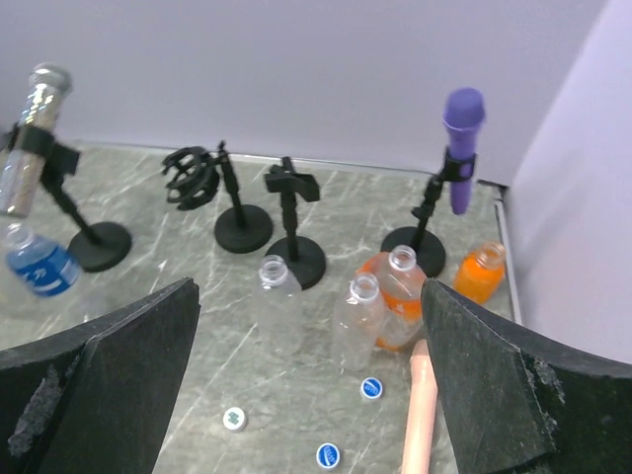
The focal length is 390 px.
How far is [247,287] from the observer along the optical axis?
2.166 feet

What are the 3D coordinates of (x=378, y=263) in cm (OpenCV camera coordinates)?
(7.2, 3.7, 50.7)

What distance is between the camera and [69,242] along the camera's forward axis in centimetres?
72.3

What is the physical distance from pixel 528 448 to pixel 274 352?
55.1cm

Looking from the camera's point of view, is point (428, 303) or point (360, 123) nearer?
point (428, 303)

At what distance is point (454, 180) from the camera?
542mm

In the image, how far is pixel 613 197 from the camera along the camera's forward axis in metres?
0.46

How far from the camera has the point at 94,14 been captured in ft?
2.21

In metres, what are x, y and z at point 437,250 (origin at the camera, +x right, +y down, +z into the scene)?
(0.201, 0.027, 0.681)

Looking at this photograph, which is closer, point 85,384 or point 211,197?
point 85,384

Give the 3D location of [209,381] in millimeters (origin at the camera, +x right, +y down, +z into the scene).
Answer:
(-166, 215, 567)

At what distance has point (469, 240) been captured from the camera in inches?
28.13

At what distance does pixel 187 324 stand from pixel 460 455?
94 millimetres

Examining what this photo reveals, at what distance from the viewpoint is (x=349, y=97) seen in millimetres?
725

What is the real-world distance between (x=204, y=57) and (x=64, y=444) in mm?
752

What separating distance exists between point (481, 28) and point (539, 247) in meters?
0.36

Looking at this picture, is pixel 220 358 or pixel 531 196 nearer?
pixel 220 358

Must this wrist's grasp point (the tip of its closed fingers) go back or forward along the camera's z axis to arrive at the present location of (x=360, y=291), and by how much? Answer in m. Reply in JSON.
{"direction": "forward", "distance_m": 0.280}

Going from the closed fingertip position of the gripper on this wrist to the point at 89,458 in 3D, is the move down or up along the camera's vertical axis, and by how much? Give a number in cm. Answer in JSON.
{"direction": "down", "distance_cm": 2.9}

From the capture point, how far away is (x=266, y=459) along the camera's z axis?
0.51m

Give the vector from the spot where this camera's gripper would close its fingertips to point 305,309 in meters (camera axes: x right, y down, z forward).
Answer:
(-0.023, 0.103, 0.486)

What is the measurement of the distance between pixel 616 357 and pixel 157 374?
49.8 cm

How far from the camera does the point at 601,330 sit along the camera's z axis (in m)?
0.46

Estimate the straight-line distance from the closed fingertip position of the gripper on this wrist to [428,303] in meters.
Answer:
0.04

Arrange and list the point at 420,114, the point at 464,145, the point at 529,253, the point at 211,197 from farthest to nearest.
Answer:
the point at 420,114, the point at 529,253, the point at 211,197, the point at 464,145

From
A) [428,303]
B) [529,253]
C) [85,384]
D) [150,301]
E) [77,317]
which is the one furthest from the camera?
[529,253]

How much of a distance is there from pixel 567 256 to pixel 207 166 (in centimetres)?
53.8
